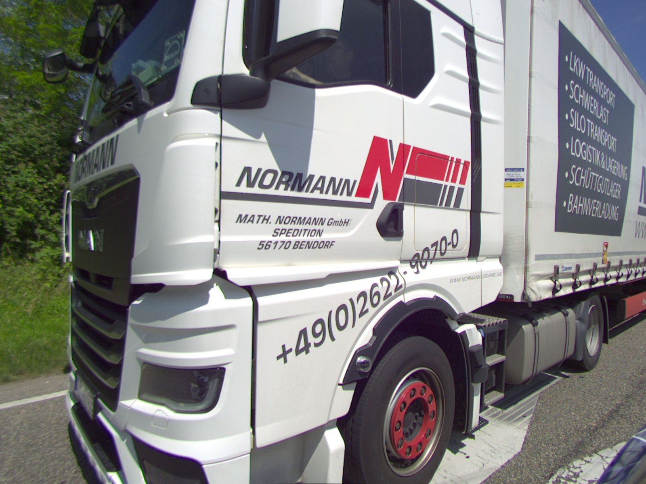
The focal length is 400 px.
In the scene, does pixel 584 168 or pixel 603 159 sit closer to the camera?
pixel 584 168

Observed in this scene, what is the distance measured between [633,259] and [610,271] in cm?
102

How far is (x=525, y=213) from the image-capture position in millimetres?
3419

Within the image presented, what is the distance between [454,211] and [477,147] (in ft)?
1.66

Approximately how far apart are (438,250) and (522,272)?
4.39 feet

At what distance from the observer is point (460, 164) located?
2.70 meters

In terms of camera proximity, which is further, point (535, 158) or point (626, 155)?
point (626, 155)

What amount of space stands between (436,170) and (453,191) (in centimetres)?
20

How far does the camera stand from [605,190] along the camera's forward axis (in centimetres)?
448

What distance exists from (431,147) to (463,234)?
0.66 m

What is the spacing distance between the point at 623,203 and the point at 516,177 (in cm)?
272

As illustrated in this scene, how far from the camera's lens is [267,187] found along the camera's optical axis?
78.5 inches

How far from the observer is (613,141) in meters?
4.66

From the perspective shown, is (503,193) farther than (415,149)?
Yes

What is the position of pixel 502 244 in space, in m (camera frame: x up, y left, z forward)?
(-0.02, -1.40, 3.13)

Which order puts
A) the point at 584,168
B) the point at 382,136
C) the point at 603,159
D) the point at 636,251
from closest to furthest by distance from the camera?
the point at 382,136, the point at 584,168, the point at 603,159, the point at 636,251

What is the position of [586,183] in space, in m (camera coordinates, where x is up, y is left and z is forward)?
(0.56, -2.64, 4.02)

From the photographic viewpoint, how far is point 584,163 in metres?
3.94

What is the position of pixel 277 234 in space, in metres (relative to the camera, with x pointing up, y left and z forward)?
(0.04, 0.23, 1.98)

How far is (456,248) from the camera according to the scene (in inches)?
107

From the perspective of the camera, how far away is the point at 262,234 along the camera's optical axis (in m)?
1.87

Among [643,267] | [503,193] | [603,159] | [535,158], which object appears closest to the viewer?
[503,193]

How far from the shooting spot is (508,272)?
10.3 feet
